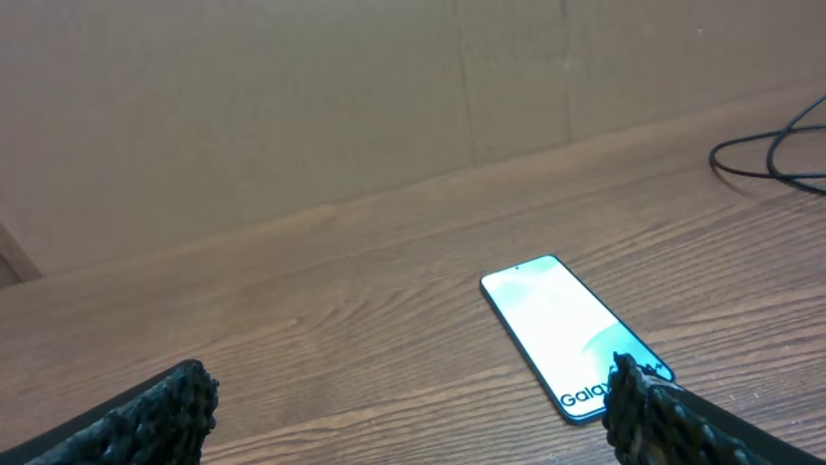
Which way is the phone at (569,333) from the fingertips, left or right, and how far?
The left-right offset of the phone at (569,333) with respect to the end effector is 11.3 centimetres right.
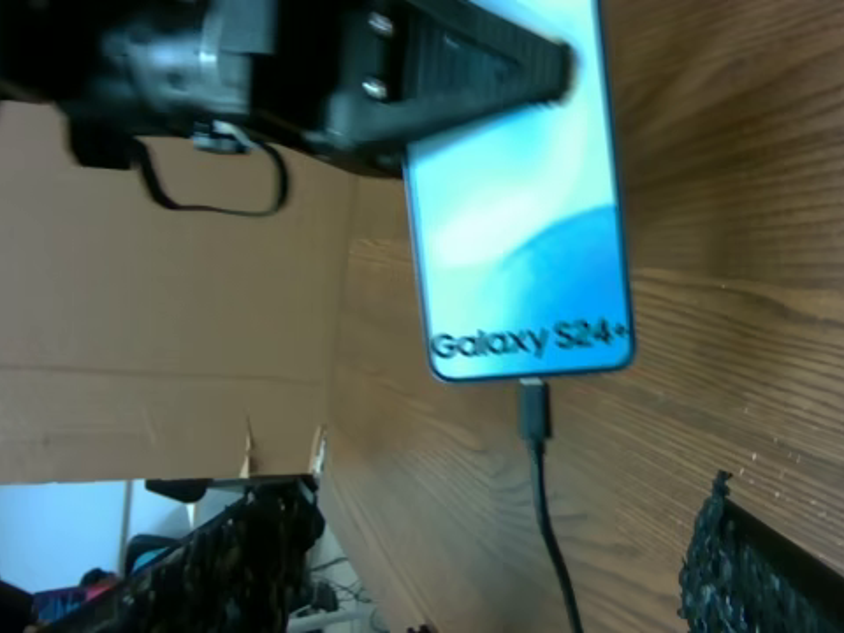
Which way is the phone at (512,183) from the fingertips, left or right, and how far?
The left-right offset of the phone at (512,183) with respect to the end effector is 0.4 centimetres right.
